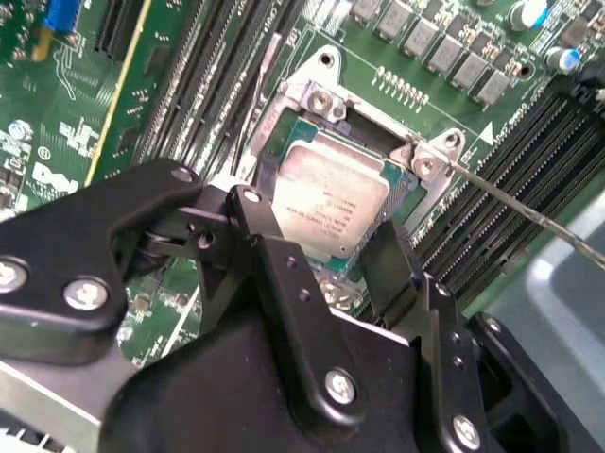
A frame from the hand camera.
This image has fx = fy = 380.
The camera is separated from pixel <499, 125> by 5.4 in.
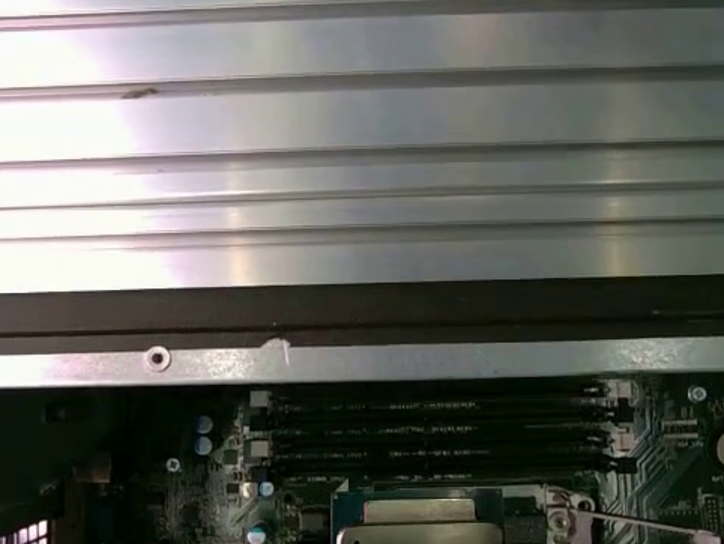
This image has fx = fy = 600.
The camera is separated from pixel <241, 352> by 4.5 in.
